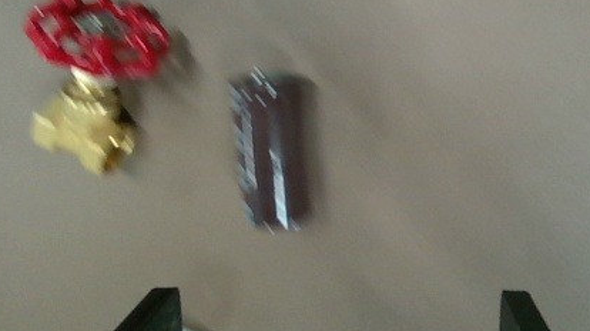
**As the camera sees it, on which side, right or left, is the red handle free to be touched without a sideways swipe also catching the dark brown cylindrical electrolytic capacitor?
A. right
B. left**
B.

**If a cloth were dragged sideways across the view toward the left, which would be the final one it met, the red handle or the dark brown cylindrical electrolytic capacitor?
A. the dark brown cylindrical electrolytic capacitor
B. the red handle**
B.

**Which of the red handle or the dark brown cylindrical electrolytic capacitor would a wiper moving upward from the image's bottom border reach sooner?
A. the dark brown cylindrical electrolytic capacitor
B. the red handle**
A.

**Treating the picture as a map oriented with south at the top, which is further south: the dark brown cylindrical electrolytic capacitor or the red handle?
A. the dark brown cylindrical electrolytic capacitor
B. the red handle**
B.

